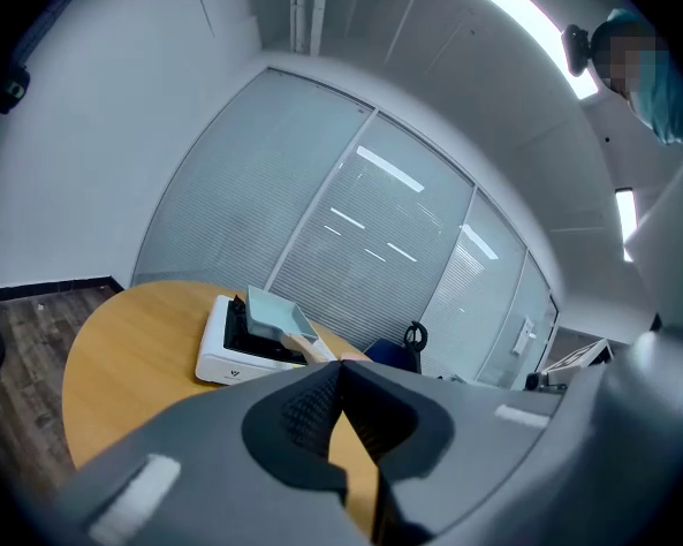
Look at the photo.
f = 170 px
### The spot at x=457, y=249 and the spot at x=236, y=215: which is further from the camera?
spot at x=457, y=249

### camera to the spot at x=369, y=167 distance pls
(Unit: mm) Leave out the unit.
1141

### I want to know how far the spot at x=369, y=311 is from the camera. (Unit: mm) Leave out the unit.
1173

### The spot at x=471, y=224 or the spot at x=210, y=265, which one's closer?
spot at x=210, y=265

